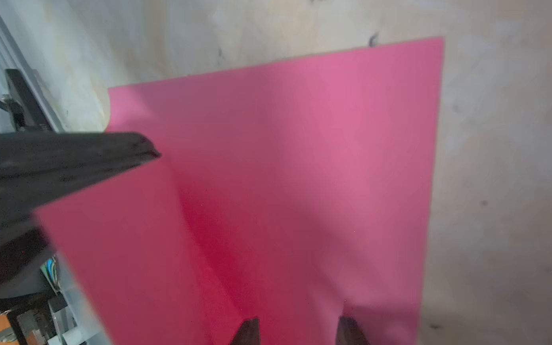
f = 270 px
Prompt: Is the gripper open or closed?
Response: The gripper is open, with a gap between its two dark fingertips.

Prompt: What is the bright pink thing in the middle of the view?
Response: It is a flat, thin sheet that looks like paper, with one part folded up.

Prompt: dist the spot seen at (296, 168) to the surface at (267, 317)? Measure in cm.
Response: ~7.3 cm

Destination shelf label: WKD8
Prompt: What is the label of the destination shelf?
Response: The destination shelf label is WKD8.

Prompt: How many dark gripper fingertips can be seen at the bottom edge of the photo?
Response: Two fingertips

